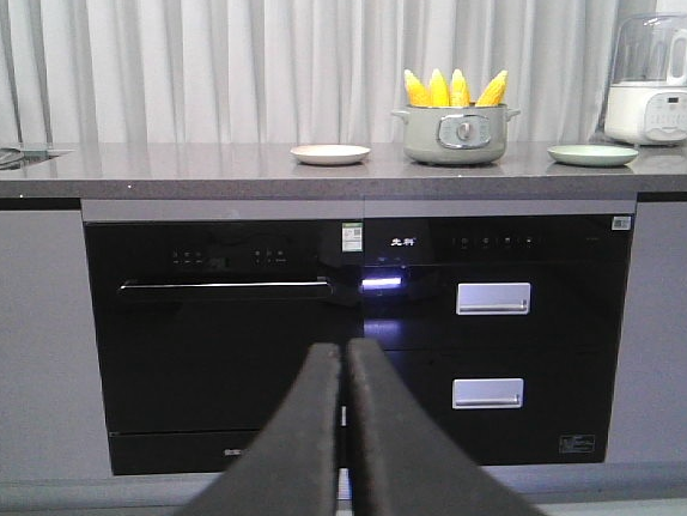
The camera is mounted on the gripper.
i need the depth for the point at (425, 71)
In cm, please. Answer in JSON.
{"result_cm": 180.7}
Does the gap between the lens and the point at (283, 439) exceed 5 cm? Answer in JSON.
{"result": true}
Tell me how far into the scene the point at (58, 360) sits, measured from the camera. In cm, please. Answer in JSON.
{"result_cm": 130.8}
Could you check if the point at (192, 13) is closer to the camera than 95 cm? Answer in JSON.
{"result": false}
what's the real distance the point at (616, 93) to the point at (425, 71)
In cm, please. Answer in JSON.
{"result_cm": 54.7}
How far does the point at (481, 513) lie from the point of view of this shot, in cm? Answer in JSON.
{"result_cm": 6.4}
